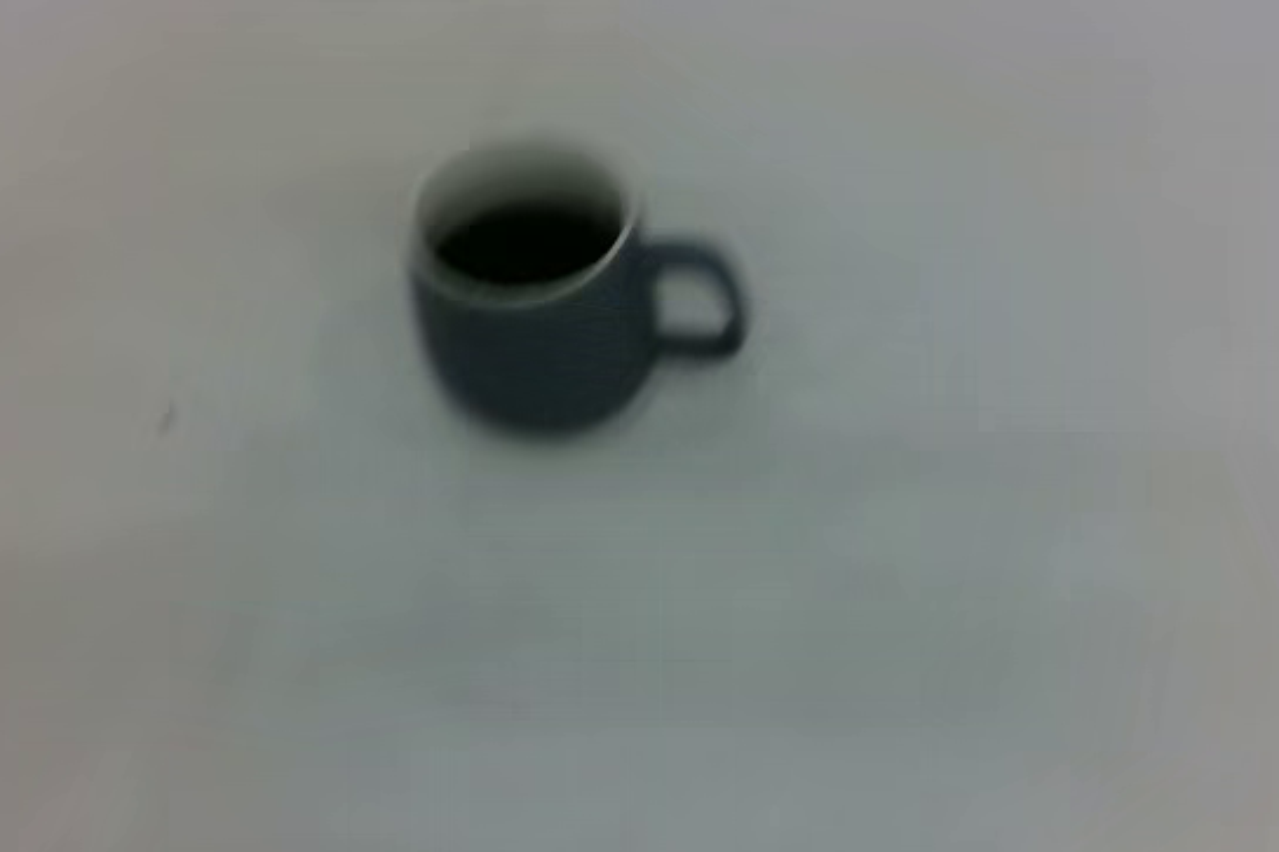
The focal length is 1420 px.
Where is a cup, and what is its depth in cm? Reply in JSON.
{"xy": [543, 301], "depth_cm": 48.8}
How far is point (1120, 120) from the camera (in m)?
0.66
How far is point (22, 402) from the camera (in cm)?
58.6
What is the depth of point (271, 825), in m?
0.50
